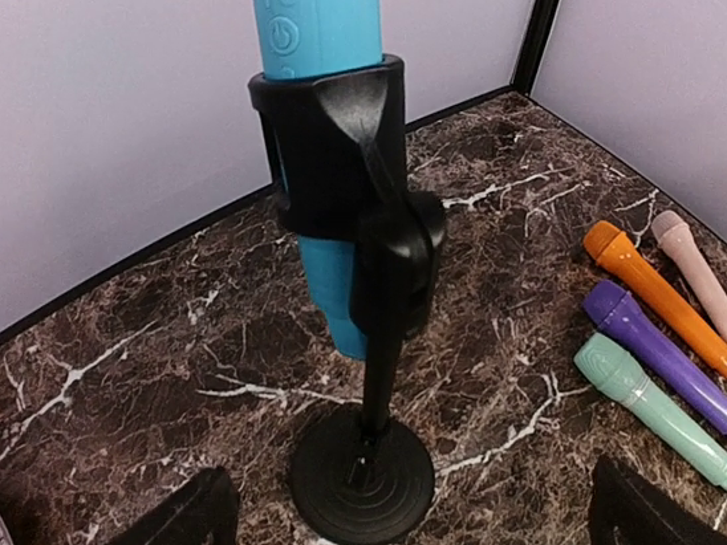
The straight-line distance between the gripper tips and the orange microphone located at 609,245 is 43.5 cm.
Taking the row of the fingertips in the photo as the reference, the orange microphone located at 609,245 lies above it.
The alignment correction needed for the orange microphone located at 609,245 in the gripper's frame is 22.0 cm to the right and 9.2 cm down.
